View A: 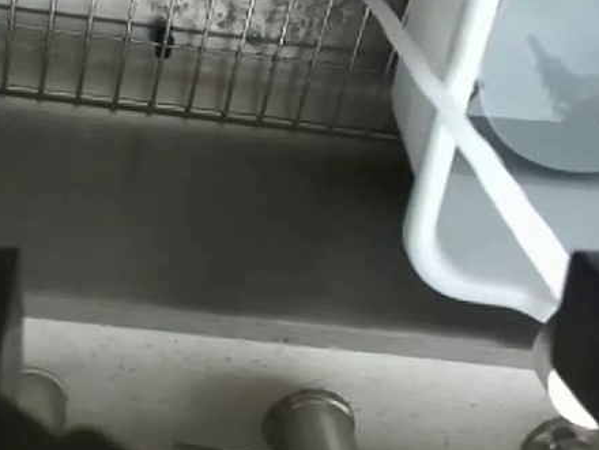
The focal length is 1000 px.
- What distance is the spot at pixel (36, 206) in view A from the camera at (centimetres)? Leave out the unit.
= 62.4
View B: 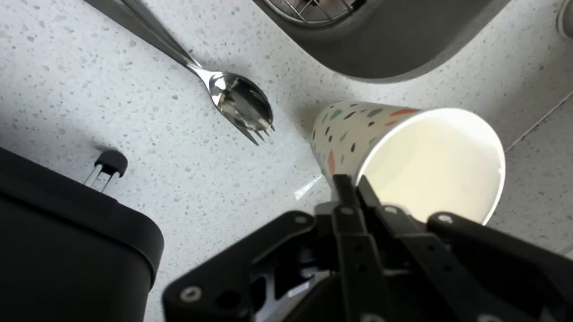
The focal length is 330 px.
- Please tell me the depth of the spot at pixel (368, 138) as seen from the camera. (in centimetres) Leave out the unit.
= 16.1
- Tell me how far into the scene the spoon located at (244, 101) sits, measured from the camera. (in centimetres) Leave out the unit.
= 22.6
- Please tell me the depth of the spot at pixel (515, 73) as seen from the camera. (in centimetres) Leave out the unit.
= 29.5
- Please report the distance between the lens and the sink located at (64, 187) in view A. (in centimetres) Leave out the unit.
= 64.8
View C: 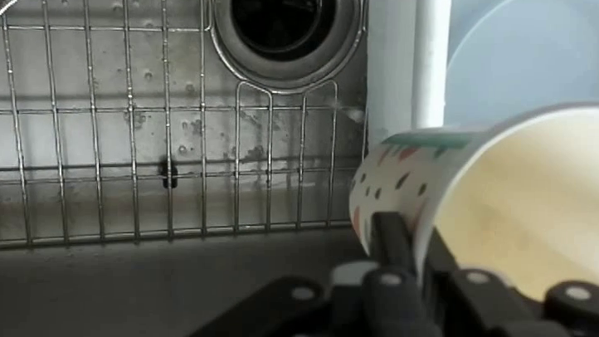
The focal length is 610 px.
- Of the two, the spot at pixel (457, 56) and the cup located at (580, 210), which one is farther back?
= spot at pixel (457, 56)
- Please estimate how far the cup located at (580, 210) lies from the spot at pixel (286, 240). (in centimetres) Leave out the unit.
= 33.7
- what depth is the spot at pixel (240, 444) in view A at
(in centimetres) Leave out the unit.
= 61.6
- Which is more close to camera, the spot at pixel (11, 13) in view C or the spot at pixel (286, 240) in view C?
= spot at pixel (11, 13) in view C
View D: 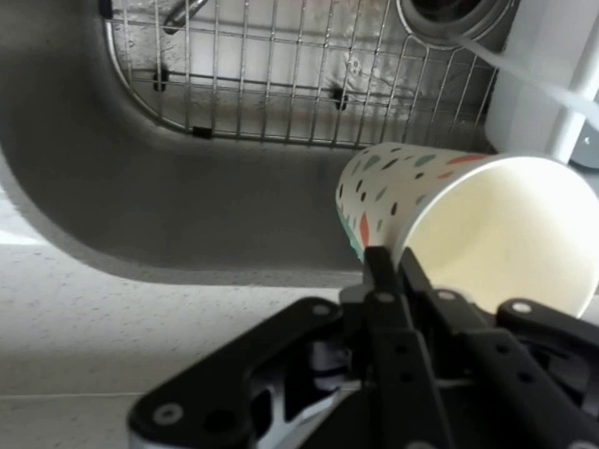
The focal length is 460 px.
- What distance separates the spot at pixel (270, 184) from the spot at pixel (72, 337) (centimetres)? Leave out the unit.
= 22.8
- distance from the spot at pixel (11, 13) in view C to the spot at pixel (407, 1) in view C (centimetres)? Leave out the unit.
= 27.4
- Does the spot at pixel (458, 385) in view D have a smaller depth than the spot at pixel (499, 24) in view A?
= yes
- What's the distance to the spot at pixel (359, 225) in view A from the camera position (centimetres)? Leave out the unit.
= 70.5
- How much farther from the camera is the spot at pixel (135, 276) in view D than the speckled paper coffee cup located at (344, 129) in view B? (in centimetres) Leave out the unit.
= 13.5
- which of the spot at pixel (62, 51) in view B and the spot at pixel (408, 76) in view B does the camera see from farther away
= spot at pixel (408, 76) in view B
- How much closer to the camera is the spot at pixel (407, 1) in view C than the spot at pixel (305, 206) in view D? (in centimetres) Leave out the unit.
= 11.5
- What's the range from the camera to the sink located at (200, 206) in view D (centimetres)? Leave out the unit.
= 42.3
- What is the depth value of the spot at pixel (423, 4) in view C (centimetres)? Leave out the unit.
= 30.9
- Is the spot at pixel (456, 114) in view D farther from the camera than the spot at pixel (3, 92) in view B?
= yes
